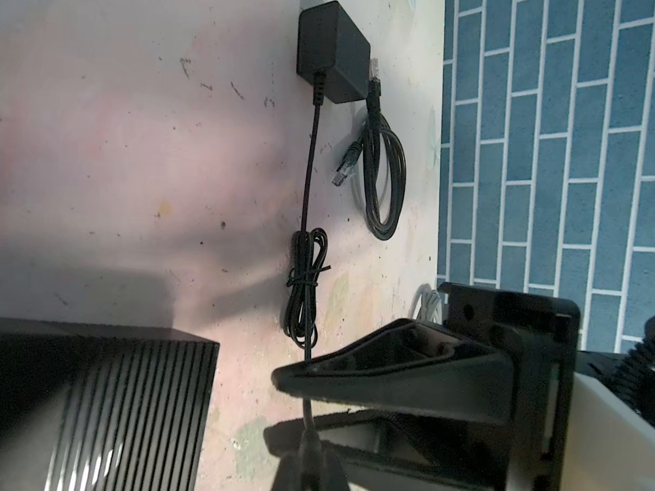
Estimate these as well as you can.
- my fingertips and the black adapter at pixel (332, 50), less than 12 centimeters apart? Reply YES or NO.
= NO
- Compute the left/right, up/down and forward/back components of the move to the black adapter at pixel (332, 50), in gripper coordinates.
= right: 1.7 centimeters / up: 9.3 centimeters / forward: 16.6 centimeters
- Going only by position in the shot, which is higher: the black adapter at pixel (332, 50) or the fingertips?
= the black adapter at pixel (332, 50)
